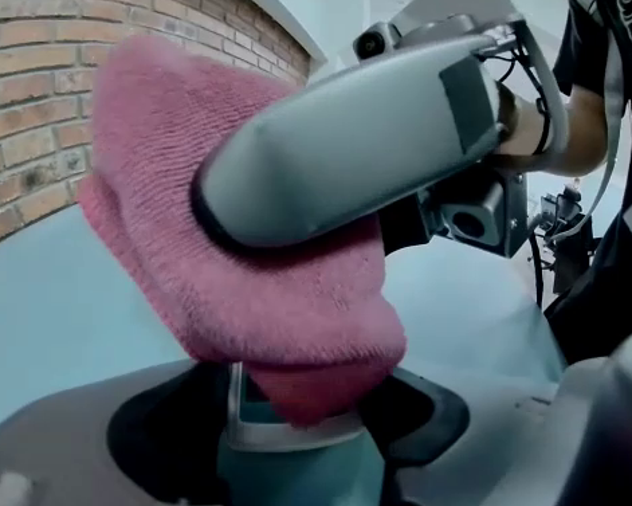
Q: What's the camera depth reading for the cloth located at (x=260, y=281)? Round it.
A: 5cm.
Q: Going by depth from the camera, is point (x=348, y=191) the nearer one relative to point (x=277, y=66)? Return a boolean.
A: True
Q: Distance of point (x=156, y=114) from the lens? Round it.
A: 4cm.
